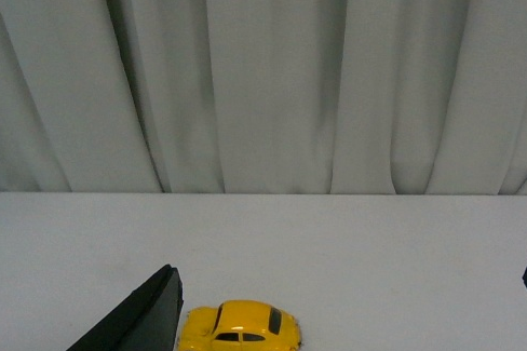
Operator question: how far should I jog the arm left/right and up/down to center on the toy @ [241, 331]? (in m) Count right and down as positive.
[-0.058, +0.226]
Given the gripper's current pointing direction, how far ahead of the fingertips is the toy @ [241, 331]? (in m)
0.168
